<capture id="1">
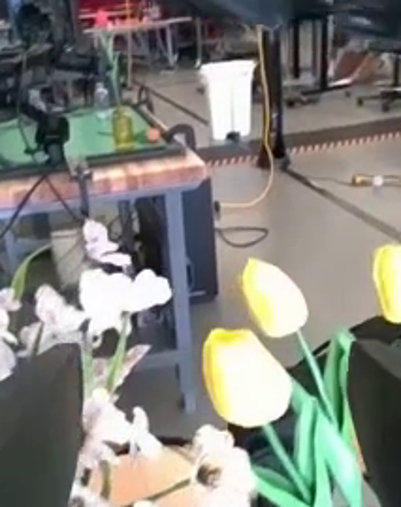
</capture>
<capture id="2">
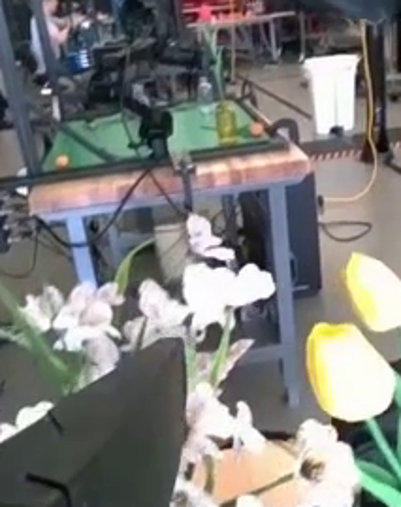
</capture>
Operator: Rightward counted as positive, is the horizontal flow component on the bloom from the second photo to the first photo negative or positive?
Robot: negative
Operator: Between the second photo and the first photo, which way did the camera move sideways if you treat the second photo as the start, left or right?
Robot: right
